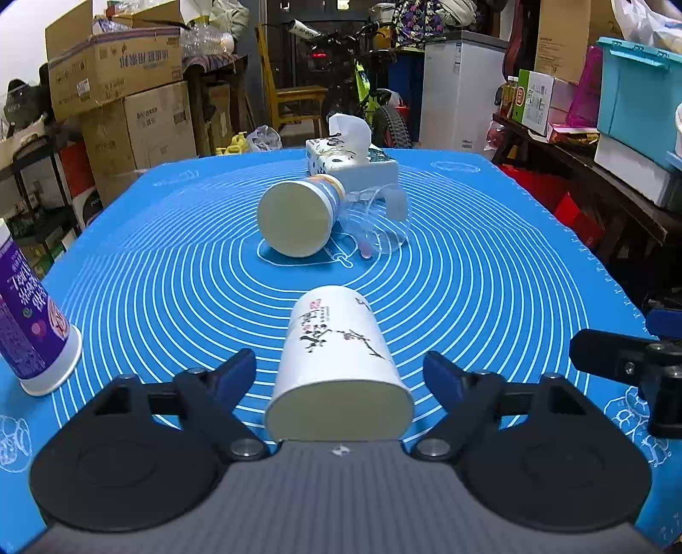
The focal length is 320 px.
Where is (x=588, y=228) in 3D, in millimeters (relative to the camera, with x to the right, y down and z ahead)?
(648, -133, 645)

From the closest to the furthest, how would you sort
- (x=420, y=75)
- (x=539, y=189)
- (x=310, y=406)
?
(x=310, y=406)
(x=539, y=189)
(x=420, y=75)

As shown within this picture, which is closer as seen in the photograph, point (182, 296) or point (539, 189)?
point (182, 296)

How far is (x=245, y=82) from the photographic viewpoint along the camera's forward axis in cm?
168.6

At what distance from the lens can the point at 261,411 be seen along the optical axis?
0.172 metres

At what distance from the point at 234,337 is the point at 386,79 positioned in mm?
2449

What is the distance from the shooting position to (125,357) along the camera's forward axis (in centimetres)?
19.4

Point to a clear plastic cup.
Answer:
[380, 222]

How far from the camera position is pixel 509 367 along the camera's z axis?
19.1 centimetres

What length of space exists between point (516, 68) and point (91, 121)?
156.4cm

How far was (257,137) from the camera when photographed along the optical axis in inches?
66.10

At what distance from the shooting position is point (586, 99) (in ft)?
1.911

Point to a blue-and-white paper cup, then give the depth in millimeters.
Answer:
(299, 217), 264 millimeters

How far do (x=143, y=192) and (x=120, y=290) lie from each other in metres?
0.264

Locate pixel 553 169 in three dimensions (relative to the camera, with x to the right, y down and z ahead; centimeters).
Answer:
(76.7, -39.8, 92.0)

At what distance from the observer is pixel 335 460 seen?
56 mm

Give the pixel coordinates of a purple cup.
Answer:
[29,331]

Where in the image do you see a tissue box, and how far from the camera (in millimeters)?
(350,161), 350 millimeters

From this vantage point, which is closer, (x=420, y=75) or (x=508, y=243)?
(x=508, y=243)

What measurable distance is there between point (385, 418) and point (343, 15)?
129.77 inches

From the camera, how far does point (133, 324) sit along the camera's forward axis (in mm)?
221
